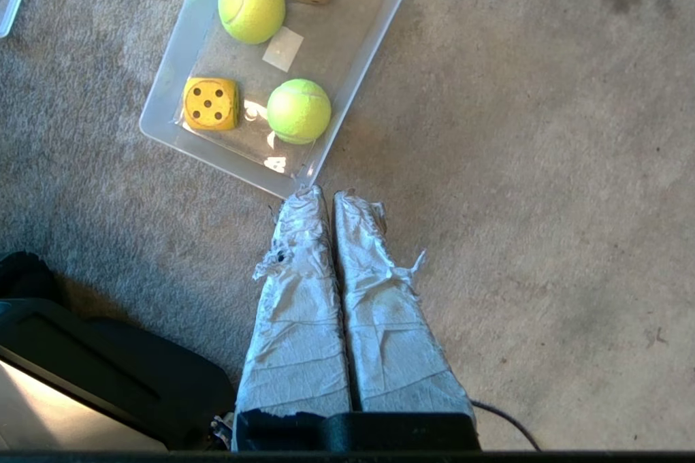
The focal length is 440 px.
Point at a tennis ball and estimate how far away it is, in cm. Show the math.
Location: (253, 5)
Edges: (218, 13), (284, 13)
Size in pixels = 284 - 218 = 66 px
Real size ~ 6.3 cm
Depth = focal length * real size / size in pixels = 440 * 6.3 / 66 = 42.0 cm
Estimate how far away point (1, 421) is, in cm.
30.2
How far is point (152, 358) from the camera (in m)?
0.470
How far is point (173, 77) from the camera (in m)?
0.475
